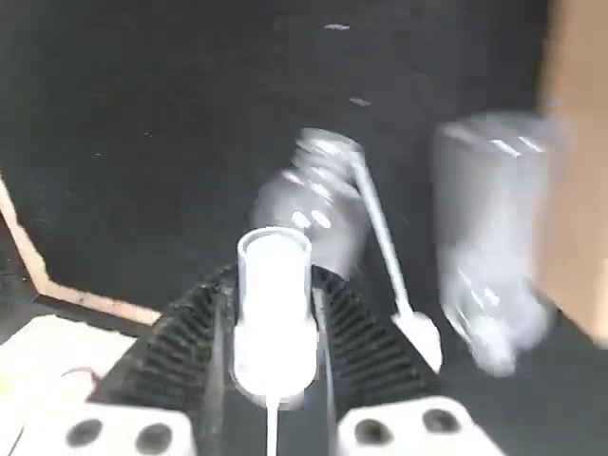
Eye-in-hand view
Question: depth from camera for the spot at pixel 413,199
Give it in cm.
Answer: Approximately 19.1 cm

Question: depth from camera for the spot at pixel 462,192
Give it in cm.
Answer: Approximately 17.0 cm

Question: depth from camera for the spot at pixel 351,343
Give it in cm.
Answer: Approximately 10.1 cm

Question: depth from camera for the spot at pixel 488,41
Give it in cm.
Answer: Approximately 16.8 cm

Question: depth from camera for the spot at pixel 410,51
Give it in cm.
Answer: Approximately 16.8 cm

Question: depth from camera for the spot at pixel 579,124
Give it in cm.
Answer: Approximately 13.6 cm

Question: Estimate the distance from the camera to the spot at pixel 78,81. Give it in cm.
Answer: Approximately 16.6 cm

